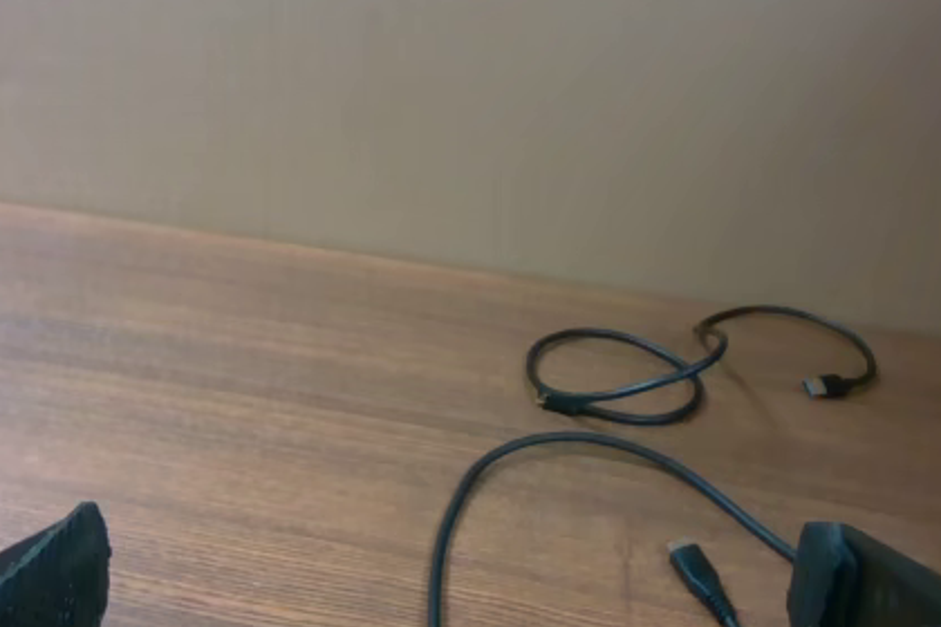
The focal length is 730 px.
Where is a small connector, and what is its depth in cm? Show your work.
Position in the image: (695, 569)
Edges: (677, 542), (727, 618)
Size in pixels = √((727 - 677)² + (618 - 542)²) = 91 px
Real size ≈ 4.0 cm
Distance from the camera = focal length × real size / size in pixels = 730 × 4.0 / 91 = 32.1 cm
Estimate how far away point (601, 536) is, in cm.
36.2
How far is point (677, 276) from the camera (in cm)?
62.7
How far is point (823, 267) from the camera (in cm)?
60.9
